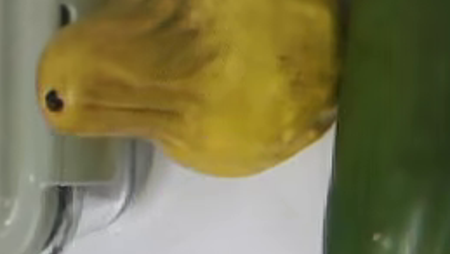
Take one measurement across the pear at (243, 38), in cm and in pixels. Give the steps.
Actual size ≈ 6.0 cm
Edge pixels: (107, 0), (339, 66)
Size in pixels = √((339 - 107)² + (66 - 0)²) = 241 px
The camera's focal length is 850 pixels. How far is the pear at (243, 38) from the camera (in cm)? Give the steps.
Distance = focal length · actual size / size in pixels = 850 · 6.0 / 241 = 21.2 cm
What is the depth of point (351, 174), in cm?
20.9
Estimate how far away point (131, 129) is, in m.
0.21
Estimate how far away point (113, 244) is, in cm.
30.6
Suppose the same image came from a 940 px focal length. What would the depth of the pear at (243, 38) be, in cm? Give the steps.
Distance = focal length · actual size / size in pixels = 940 · 6.0 / 241 = 23.4 cm
